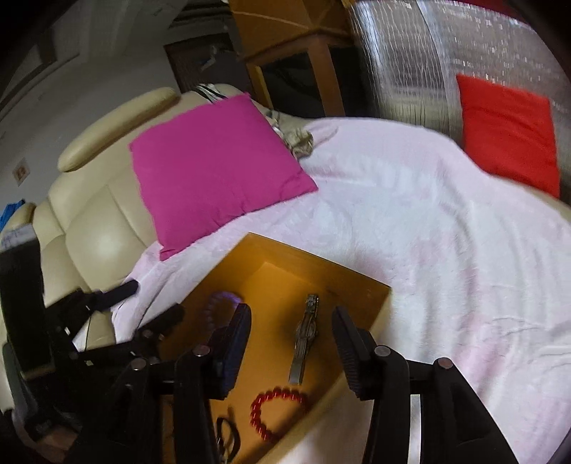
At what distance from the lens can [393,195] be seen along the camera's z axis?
1.262ft

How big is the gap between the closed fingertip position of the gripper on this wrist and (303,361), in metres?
0.10

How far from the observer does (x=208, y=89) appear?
27.24 inches

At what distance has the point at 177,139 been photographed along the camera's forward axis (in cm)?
42.4

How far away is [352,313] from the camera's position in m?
0.22

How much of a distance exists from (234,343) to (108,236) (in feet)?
1.90

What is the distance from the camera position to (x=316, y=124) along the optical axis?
0.59 metres

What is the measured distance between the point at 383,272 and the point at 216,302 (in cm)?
22.3

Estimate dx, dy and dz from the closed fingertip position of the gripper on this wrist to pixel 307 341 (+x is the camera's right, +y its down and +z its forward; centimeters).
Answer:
(1.8, 5.7, 8.7)

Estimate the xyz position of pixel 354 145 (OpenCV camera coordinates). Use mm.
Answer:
(163, -265, 487)

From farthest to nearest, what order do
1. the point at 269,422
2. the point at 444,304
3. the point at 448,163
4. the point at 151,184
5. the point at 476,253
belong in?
the point at 151,184
the point at 448,163
the point at 476,253
the point at 444,304
the point at 269,422

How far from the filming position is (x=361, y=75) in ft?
2.19

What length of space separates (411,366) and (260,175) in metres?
0.44

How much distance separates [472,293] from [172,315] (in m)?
0.31

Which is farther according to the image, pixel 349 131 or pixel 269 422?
pixel 349 131

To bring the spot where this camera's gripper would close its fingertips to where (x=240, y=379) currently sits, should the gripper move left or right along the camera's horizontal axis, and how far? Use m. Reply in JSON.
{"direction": "left", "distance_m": 0.055}

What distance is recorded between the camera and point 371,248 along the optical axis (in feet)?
0.96

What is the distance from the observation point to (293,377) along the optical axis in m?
0.19

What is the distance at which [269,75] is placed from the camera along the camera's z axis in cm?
73.4

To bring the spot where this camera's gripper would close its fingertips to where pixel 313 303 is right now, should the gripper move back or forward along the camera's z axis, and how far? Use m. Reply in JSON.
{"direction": "forward", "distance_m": 0.113}

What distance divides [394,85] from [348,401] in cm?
100.9

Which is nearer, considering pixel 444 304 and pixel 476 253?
pixel 444 304

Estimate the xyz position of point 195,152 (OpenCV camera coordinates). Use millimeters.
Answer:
(-209, -221, 424)

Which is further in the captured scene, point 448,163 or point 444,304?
point 448,163

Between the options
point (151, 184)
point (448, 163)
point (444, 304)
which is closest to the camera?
point (444, 304)

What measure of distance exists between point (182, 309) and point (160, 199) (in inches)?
13.88

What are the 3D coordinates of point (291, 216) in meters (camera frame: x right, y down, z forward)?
(0.005, -0.065, 0.408)
